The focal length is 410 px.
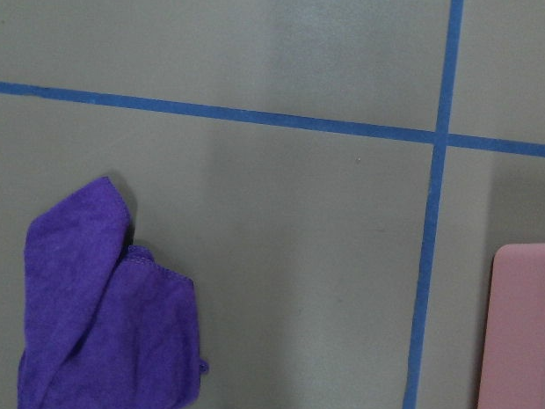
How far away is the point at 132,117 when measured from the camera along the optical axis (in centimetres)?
34.0

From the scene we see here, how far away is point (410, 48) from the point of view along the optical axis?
0.326 meters

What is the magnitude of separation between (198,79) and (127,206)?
12.1 centimetres

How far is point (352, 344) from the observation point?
324 millimetres

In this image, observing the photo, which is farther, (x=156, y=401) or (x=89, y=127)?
(x=89, y=127)

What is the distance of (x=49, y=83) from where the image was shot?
1.132ft

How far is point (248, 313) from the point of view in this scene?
33.0 cm

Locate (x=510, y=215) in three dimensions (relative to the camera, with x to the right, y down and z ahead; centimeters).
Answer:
(18.6, 0.9, 31.8)

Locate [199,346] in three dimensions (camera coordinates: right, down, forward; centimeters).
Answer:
(-5.9, 11.6, 33.2)

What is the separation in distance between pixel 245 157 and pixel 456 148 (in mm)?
168

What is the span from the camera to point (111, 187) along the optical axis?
32.1 cm

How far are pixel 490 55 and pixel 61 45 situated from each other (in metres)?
0.355

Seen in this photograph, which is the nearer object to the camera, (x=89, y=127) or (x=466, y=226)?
(x=466, y=226)

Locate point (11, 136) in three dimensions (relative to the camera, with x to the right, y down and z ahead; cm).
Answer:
(-22.4, -5.8, 34.6)

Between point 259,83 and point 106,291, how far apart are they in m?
0.199

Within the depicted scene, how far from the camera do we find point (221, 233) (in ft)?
1.091

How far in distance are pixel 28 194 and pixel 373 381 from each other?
0.323 meters

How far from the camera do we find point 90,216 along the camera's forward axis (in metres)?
0.318

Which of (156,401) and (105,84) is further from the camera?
(105,84)

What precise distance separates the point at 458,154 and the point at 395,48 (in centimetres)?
9.9

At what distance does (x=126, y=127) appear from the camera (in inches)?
13.38
